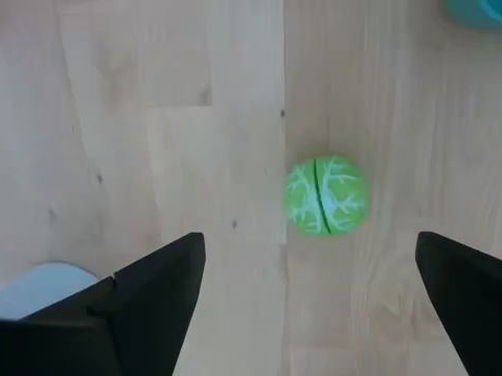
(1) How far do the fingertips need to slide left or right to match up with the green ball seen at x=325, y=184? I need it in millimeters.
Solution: Right by 13 millimeters
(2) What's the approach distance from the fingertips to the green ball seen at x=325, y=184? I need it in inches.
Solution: Around 3.2 inches
